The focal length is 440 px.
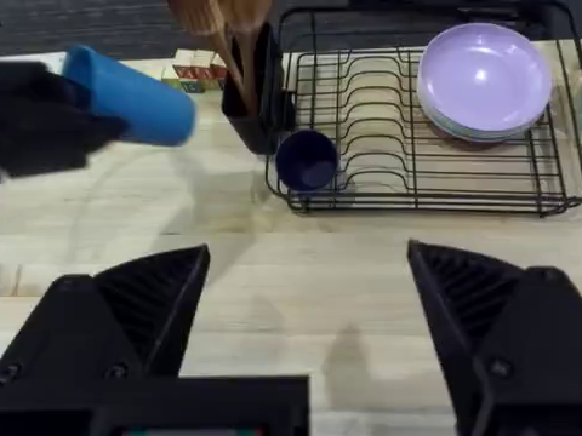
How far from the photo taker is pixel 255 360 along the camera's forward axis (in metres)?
0.56

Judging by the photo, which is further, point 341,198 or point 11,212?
point 11,212

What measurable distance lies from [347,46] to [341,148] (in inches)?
7.53

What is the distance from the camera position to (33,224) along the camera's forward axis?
0.67 m

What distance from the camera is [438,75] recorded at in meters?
0.61

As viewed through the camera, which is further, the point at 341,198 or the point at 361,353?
the point at 341,198

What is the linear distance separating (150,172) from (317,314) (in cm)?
33.0

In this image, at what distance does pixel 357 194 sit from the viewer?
0.60 meters

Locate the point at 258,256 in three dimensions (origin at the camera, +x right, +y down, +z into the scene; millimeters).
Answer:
(-44, 52, 608)

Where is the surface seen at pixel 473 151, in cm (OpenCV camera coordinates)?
(25.9, -9.4, 62.2)

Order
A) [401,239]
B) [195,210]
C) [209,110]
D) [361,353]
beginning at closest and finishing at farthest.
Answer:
[361,353]
[401,239]
[195,210]
[209,110]

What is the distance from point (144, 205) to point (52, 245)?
0.14 metres

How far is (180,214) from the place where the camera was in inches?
25.38

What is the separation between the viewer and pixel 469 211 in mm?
593

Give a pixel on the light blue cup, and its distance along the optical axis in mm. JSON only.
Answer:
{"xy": [133, 93], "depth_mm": 369}

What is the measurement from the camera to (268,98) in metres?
0.57

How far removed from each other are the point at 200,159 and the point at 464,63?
40.8cm

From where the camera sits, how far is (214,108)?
0.71 meters
